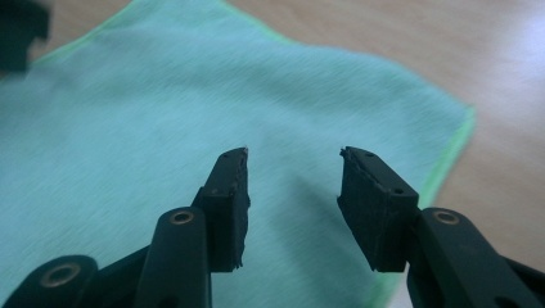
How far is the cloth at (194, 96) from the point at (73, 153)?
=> About 2.9 inches.
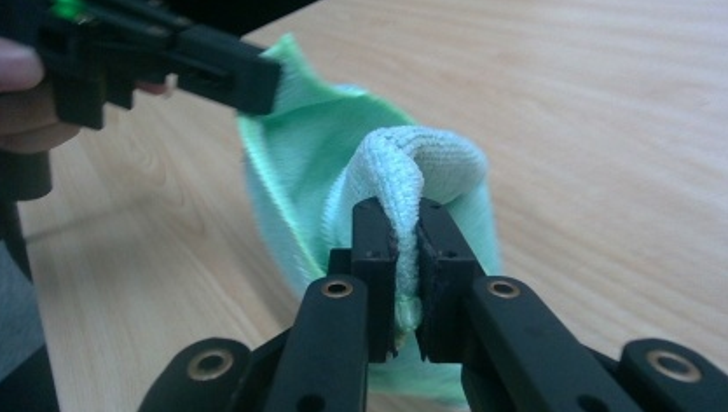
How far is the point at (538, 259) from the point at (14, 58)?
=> About 8.8 inches.
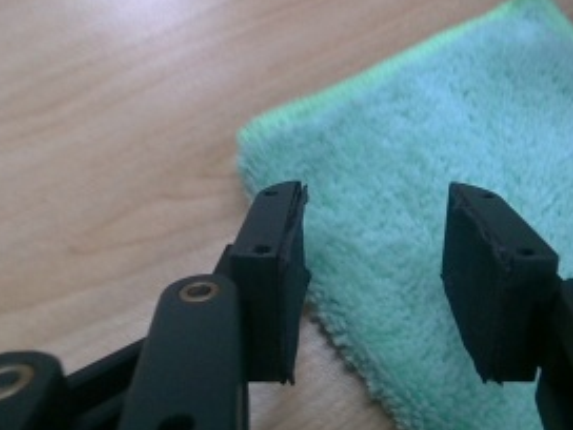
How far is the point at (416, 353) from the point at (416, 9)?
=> About 5.1 inches.
